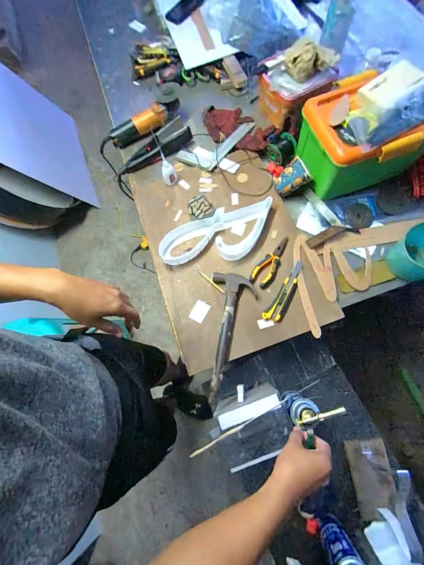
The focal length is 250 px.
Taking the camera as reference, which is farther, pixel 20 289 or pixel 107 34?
pixel 107 34

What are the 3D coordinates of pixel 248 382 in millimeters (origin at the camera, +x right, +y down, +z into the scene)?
(113, 315, 785)

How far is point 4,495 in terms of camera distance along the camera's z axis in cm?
20.9

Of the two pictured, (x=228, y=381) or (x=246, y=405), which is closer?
(x=246, y=405)

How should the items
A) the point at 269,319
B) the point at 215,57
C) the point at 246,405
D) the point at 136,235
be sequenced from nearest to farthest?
1. the point at 246,405
2. the point at 269,319
3. the point at 215,57
4. the point at 136,235

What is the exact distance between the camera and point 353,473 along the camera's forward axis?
0.68 m

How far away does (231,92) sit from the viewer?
905 mm

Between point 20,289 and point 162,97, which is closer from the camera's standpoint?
point 20,289

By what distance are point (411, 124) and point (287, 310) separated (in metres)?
0.50

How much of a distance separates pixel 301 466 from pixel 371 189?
722mm

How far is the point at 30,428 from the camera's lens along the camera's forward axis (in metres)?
0.25

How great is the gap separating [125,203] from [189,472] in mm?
1537

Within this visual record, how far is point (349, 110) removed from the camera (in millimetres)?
592

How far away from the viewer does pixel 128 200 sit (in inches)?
62.89

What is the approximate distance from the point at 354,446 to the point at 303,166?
2.563 ft

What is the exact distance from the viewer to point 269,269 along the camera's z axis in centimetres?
67.1

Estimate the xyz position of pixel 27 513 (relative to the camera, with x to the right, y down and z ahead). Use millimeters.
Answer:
(-163, 204, 220)

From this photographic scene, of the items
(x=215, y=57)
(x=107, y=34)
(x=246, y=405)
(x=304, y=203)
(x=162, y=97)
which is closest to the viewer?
(x=246, y=405)

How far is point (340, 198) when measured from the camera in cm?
73.6

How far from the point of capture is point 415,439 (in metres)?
1.07

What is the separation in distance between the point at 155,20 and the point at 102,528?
216.2cm

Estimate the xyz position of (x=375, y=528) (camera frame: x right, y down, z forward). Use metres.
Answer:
(0.418, 0.630, 0.640)

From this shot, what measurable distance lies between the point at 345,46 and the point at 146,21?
0.81 metres
